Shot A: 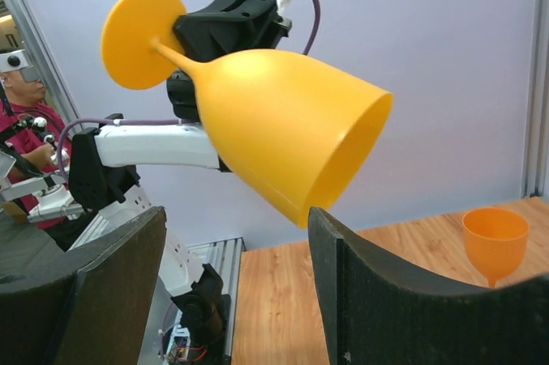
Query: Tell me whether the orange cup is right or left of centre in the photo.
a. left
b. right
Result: b
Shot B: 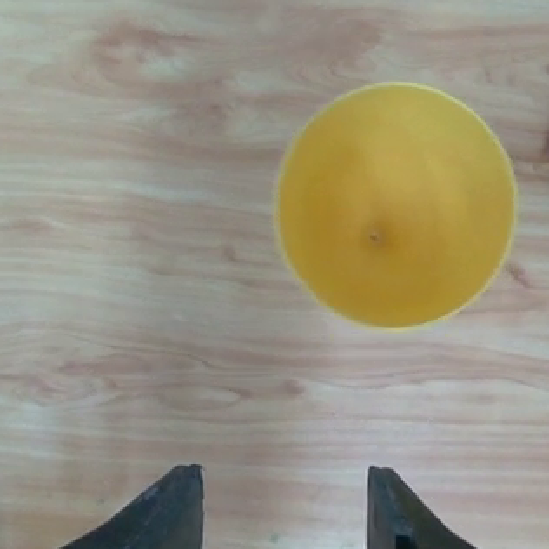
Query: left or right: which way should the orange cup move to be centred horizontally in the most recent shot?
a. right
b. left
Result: b
